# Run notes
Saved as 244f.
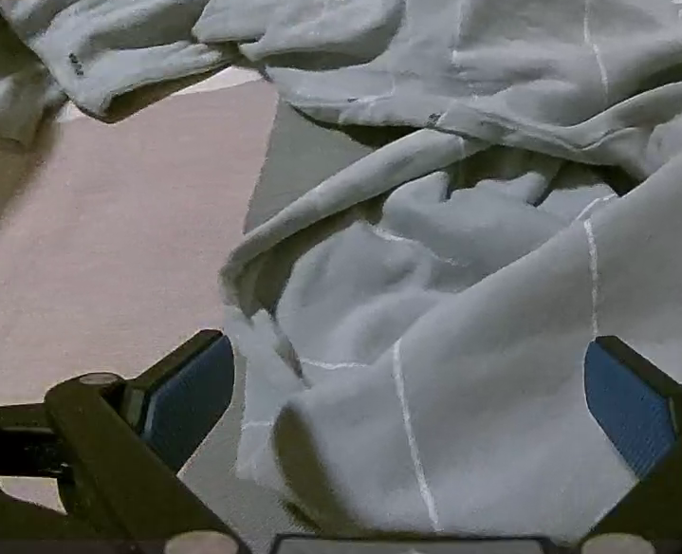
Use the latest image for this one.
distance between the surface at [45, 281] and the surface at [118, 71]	129 mm
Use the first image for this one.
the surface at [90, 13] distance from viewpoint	381 mm
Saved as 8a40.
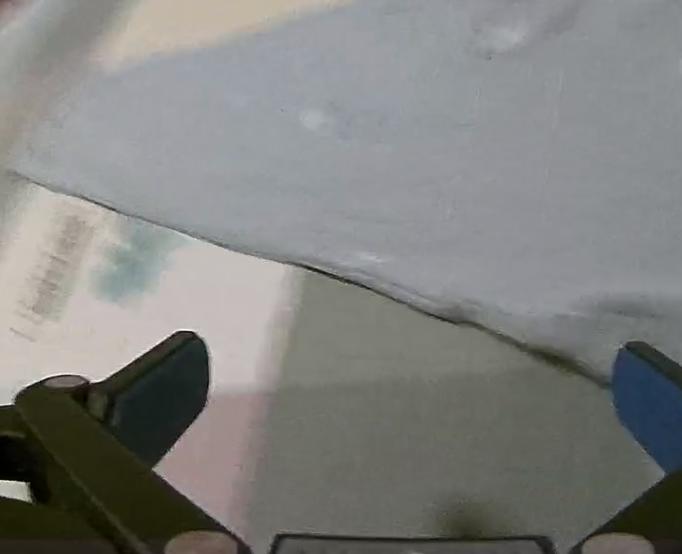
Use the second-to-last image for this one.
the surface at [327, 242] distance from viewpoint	244 mm
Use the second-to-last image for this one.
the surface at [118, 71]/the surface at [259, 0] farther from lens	the surface at [118, 71]
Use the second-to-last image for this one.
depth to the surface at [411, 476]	172 mm
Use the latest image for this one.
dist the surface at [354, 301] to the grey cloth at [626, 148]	116 mm
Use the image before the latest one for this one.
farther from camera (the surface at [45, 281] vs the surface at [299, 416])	the surface at [45, 281]
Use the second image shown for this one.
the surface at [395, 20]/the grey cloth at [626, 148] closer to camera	the grey cloth at [626, 148]
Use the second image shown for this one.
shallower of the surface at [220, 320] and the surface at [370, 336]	the surface at [370, 336]
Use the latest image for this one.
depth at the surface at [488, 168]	256 mm
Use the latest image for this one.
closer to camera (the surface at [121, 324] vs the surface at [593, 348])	the surface at [593, 348]
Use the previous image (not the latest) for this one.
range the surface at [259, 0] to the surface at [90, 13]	127 mm
